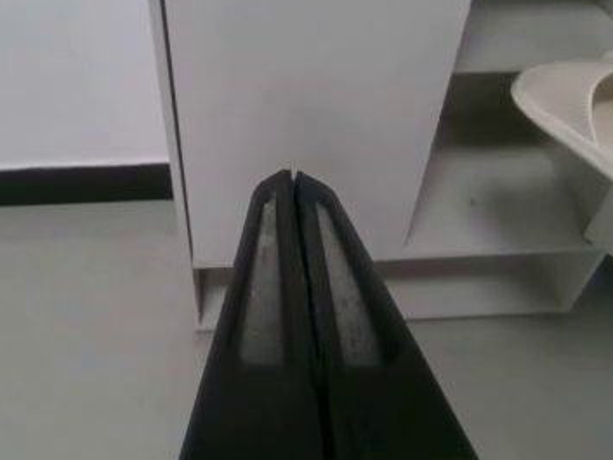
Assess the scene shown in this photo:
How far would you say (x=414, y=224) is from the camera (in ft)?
2.116

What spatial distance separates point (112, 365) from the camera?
2.091ft

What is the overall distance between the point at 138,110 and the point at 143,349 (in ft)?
0.982

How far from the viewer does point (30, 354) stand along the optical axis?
63.3 centimetres

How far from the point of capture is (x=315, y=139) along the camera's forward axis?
0.483m

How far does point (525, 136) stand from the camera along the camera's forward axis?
74.6 cm

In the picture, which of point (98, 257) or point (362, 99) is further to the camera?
point (98, 257)

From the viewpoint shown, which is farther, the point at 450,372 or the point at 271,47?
the point at 450,372

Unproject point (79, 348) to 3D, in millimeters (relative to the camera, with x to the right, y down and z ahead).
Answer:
(-270, 140, 645)

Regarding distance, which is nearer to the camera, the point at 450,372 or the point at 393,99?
the point at 393,99

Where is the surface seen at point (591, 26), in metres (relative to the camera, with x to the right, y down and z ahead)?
(0.279, -0.201, 0.582)

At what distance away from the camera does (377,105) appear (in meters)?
0.469

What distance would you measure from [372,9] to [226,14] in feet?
0.345

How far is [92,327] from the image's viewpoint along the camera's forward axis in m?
0.664

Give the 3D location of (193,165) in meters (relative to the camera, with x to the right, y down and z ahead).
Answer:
(-0.099, -0.055, 0.479)

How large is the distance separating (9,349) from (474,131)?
63.3 centimetres

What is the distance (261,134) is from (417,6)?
0.507 ft

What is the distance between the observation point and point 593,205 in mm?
648

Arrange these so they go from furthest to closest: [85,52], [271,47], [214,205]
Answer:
[85,52]
[214,205]
[271,47]

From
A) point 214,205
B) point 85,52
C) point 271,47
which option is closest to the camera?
point 271,47

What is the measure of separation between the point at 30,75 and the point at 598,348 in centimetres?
76.8

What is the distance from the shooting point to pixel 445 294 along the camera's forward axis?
28.83 inches

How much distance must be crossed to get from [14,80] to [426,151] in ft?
1.616
